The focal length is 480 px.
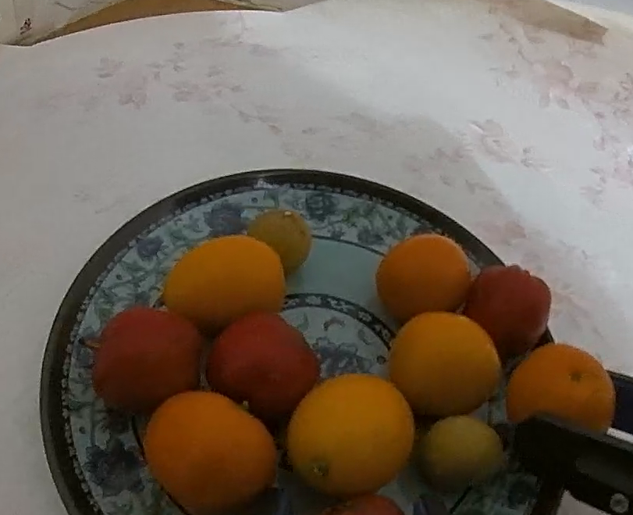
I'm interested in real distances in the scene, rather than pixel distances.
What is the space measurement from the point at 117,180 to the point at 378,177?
0.126 meters

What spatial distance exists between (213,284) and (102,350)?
38 millimetres

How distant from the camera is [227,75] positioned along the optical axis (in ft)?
0.918

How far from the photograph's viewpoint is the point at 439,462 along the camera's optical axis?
0.401ft

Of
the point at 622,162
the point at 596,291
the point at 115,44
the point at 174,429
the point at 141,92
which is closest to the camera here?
the point at 174,429

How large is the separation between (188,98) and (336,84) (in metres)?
0.093

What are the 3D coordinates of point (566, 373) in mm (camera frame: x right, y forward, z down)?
(72, 121, 30)

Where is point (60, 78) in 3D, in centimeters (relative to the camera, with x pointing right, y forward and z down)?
(-15.0, 24.4, -11.6)

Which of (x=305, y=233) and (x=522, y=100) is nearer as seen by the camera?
(x=305, y=233)

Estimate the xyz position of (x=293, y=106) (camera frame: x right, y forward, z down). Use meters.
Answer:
(-0.014, 0.272, -0.090)

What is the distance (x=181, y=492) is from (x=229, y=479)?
0.040ft

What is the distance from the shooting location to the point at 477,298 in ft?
0.506

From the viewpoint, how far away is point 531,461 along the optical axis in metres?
0.112

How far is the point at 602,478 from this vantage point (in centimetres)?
8.9

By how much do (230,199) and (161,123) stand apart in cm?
8.8

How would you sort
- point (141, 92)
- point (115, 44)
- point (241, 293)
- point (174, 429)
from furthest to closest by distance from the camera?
point (115, 44) → point (141, 92) → point (241, 293) → point (174, 429)

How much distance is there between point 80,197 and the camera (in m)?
0.201

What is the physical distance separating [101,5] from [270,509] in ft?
1.462

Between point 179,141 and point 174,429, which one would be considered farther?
point 179,141

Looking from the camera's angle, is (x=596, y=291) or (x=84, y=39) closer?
(x=596, y=291)

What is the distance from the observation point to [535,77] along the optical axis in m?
0.303

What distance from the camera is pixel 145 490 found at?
0.385ft

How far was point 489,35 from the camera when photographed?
30.0cm
